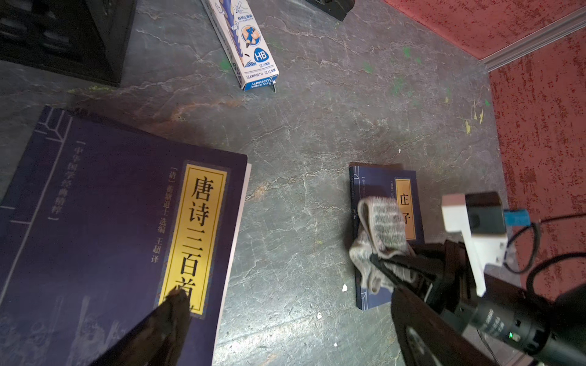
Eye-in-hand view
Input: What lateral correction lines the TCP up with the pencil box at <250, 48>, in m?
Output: Roughly 0.047 meters to the left for the pencil box at <250, 48>.
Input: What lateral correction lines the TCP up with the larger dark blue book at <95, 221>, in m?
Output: Roughly 0.125 meters to the left for the larger dark blue book at <95, 221>.
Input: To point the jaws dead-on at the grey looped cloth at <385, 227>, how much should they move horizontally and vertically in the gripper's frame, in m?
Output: To line the gripper up with the grey looped cloth at <385, 227> in its own frame, it should move 0.123 meters to the right and 0.083 meters down.
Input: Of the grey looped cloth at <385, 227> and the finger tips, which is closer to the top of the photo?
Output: The grey looped cloth at <385, 227> is nearer the top of the photo than the finger tips.
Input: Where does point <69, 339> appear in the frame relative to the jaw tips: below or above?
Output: In the frame, point <69, 339> is below the jaw tips.
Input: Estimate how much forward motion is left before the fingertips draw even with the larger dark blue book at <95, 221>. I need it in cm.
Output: Still 4.5 centimeters.
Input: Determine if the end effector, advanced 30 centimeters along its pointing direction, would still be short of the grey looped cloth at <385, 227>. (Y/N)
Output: N.
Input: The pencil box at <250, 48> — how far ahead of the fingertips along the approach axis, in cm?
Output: About 21.8 centimeters, forward only.
